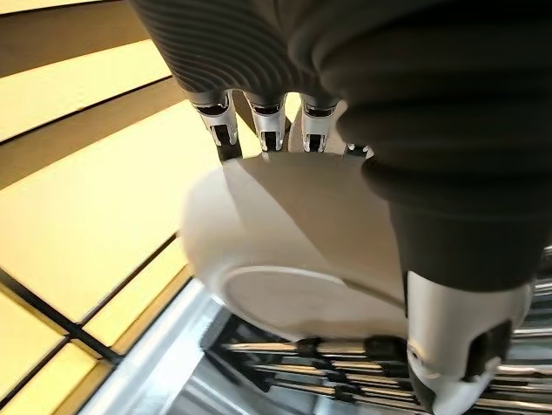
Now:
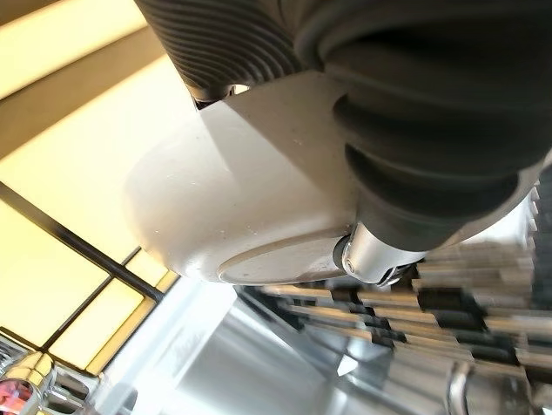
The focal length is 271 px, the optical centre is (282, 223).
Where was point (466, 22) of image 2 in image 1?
on the gripper
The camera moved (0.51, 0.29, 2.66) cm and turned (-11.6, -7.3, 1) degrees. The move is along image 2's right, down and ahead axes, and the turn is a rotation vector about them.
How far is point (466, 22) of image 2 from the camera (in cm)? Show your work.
In image 1: it moves with the camera, so can't triangulate
Depth ≈ 4.8 cm
